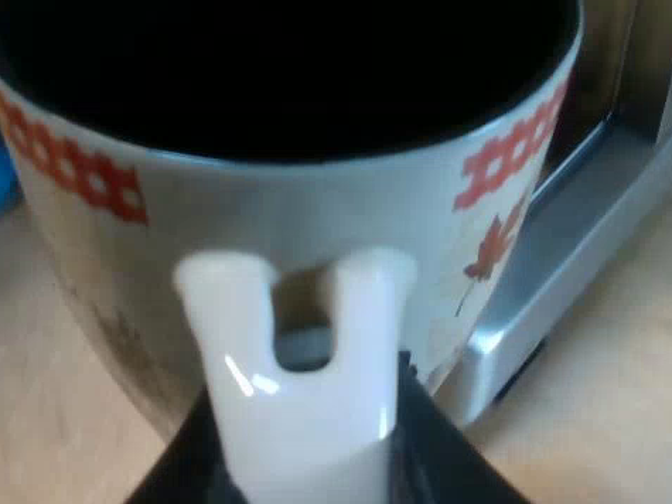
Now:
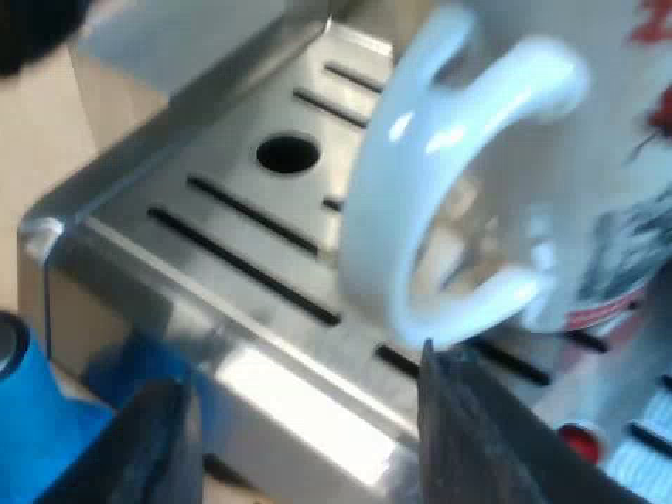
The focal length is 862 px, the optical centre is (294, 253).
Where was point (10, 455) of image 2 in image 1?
out of view
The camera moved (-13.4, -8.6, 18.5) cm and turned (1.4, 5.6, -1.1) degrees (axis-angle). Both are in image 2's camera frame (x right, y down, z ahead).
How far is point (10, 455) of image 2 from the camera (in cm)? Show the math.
Same point in image 1: out of view, so can't triangulate
Depth ≈ 20.4 cm
